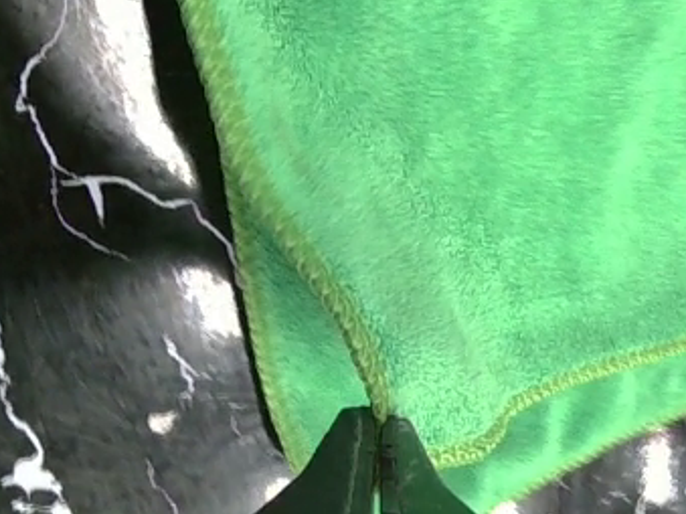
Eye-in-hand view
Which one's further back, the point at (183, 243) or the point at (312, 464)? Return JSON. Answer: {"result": "point at (183, 243)"}
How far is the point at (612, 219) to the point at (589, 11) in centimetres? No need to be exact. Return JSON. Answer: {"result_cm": 6}
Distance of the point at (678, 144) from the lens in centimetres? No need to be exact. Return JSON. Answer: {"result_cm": 21}
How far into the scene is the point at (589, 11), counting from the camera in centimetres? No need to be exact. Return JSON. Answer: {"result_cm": 19}
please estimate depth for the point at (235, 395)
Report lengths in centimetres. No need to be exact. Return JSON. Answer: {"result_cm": 20}
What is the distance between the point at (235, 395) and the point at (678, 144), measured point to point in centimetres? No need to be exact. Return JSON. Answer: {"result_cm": 14}
